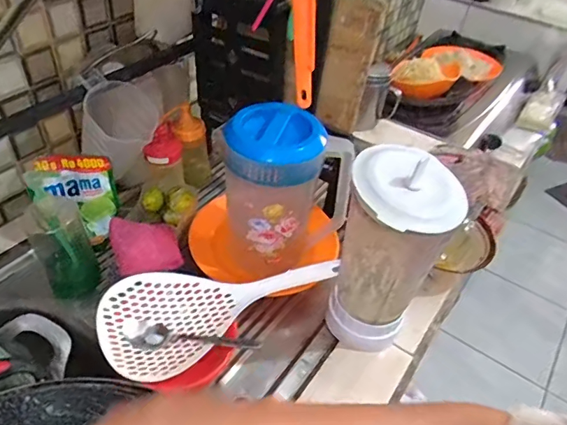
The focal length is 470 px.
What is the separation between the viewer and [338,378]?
21.71 inches

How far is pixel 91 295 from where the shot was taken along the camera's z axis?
65.3 cm

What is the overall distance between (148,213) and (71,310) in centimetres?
18.0

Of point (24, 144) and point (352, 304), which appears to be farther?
point (24, 144)

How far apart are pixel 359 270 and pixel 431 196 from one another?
114mm

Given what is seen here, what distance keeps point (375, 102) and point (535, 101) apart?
0.723 metres

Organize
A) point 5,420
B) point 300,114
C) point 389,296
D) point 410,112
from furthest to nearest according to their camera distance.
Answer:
1. point 410,112
2. point 300,114
3. point 389,296
4. point 5,420

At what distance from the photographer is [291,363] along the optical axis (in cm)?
60.5

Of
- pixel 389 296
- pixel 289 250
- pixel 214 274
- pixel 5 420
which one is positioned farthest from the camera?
pixel 289 250

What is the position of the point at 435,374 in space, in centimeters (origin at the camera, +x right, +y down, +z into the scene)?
(49.7, 53.0, 156.6)

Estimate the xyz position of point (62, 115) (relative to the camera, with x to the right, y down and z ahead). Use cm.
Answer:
(-33.6, -14.7, 69.3)

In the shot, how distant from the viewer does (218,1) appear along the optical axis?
0.677 metres

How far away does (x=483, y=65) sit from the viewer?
4.330 feet

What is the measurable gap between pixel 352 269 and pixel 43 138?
19.41 inches

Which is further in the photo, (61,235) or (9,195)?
(9,195)

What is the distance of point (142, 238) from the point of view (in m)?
0.615

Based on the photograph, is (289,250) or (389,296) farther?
(289,250)

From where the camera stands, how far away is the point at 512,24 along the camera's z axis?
1.628 m

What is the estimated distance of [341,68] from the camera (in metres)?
0.705

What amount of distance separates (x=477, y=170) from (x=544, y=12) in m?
1.151

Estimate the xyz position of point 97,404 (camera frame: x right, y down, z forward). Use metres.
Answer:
(-0.184, 0.190, 0.453)

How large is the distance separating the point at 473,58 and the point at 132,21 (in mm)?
1032

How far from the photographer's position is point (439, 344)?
5.317 ft
